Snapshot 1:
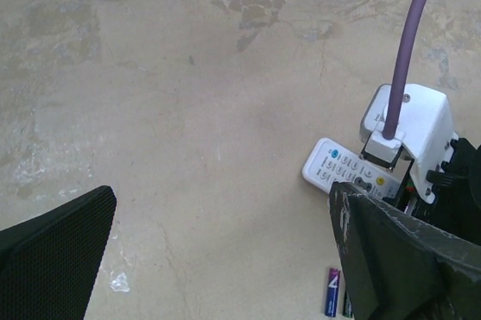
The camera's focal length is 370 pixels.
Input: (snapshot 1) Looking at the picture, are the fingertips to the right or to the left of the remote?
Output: left
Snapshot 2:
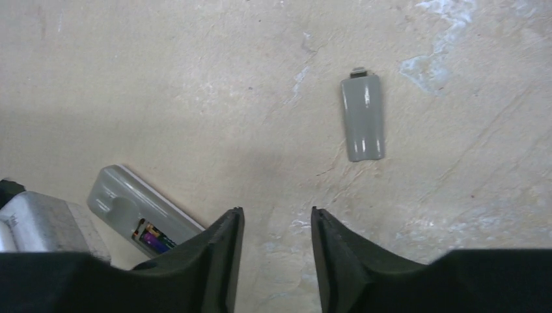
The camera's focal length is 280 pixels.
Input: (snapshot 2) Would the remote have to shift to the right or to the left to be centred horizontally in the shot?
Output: right
